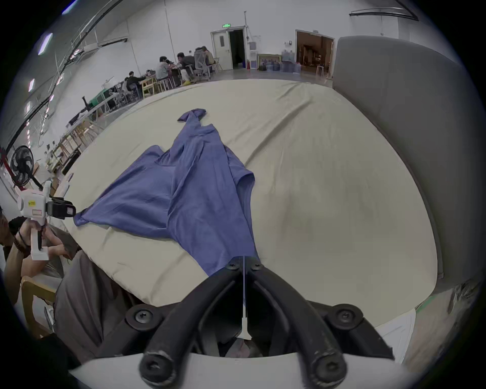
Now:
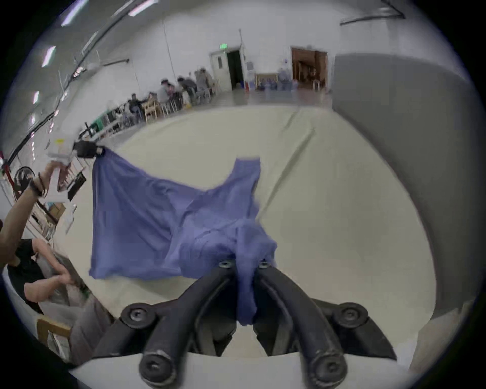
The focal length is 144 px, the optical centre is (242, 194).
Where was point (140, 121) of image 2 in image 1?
[137, 98]
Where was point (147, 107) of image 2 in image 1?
[145, 85]
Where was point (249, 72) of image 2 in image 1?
[252, 52]
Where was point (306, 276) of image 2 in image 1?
[299, 215]
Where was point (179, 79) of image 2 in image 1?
[179, 55]
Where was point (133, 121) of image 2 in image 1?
[129, 98]
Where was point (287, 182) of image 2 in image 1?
[281, 135]
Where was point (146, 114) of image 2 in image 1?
[144, 91]
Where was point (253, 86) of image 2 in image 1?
[255, 66]
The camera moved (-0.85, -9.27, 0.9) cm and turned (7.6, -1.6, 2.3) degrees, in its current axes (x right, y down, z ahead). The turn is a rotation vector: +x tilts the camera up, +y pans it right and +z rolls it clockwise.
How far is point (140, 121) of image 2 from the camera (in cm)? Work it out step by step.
Same point in image 1: (137, 98)
Lens distortion: too large to triangulate
Depth ≈ 443.5 cm
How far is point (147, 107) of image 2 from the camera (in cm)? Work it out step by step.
Same point in image 1: (145, 85)
Lens distortion: too large to triangulate
Depth ≈ 385.7 cm
